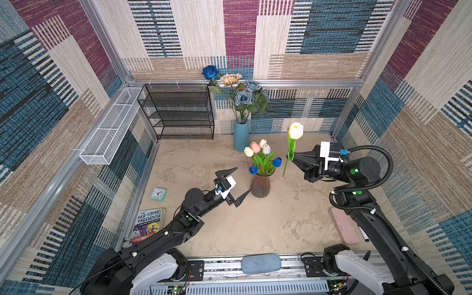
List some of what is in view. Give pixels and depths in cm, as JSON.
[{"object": "red ribbed glass vase", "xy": [260, 185], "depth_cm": 98.6}, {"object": "blue tulip stem", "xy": [253, 170], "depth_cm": 71.5}, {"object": "black wire shelf rack", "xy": [175, 111], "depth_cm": 113.0}]
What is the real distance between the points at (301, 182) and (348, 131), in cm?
46.3
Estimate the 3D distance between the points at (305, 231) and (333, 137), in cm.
73.0
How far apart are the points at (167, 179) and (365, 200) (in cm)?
90.2
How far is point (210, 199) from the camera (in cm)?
64.4
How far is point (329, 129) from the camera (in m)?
1.277
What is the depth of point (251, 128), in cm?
125.7
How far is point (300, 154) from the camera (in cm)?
54.4
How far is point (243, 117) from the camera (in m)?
1.018
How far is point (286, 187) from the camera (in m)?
0.996
